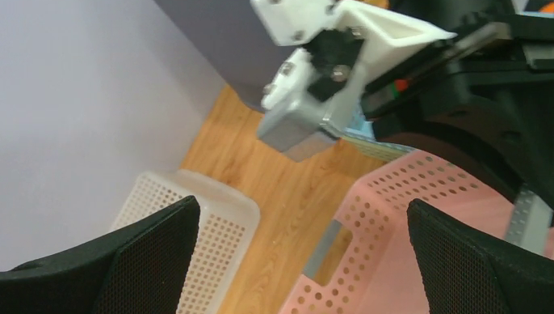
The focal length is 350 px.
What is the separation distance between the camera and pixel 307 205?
0.594m

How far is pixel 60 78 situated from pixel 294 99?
1.895ft

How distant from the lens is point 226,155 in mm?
733

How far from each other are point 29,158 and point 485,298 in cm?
65.6

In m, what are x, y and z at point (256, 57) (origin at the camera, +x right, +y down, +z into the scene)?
(-0.031, -0.155, 0.552)

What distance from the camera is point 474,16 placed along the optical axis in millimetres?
132

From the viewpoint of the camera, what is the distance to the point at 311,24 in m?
0.120

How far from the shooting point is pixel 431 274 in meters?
0.116

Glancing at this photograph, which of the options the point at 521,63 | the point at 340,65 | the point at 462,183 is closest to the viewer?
the point at 340,65

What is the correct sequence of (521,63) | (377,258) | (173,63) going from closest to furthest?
(521,63), (377,258), (173,63)

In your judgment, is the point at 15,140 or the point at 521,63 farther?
the point at 15,140

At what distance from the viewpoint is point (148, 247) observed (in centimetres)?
10.4

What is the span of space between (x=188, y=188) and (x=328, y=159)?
0.823 ft

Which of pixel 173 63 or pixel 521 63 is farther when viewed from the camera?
pixel 173 63

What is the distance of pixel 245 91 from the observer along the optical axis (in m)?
0.670

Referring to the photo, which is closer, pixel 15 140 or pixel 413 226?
pixel 413 226

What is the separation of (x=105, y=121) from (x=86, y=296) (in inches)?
24.91

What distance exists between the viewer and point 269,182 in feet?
2.138

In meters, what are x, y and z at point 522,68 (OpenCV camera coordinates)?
(0.109, -0.039, 0.145)

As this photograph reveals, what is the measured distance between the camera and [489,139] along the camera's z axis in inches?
6.00

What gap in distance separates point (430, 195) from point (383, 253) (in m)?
0.121

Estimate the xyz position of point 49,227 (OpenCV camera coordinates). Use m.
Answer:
(-0.385, 0.119, 0.617)

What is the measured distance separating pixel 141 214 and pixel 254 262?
0.220 m
